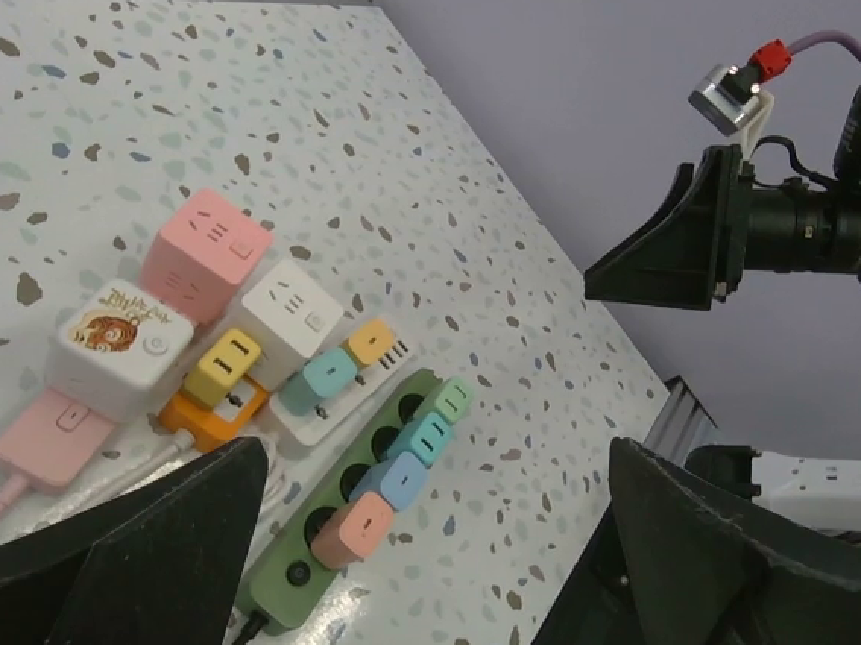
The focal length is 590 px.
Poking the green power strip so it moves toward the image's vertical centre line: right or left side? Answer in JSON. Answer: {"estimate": "left"}
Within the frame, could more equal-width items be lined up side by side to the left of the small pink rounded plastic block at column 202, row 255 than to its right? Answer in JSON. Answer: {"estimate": "no"}
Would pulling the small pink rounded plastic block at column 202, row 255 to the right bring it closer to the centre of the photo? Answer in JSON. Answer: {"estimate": "yes"}
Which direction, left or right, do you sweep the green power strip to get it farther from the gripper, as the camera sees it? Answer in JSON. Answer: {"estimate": "left"}
